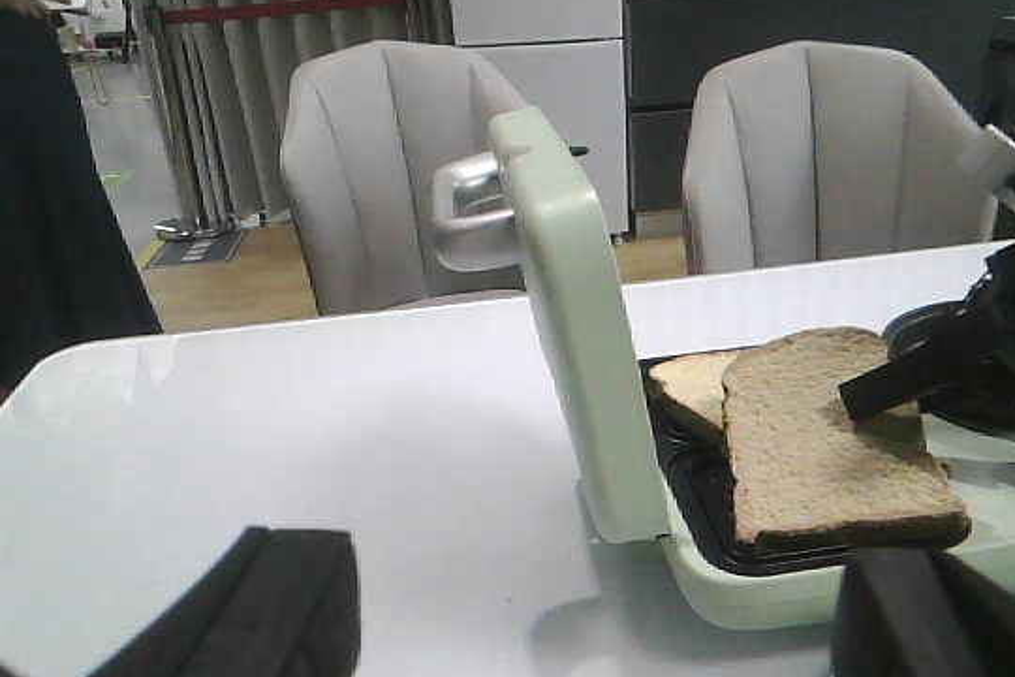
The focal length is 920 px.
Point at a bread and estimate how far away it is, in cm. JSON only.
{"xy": [820, 480], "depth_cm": 46.1}
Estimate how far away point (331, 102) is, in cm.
160.1
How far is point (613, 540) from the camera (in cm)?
40.8
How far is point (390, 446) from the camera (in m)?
0.675
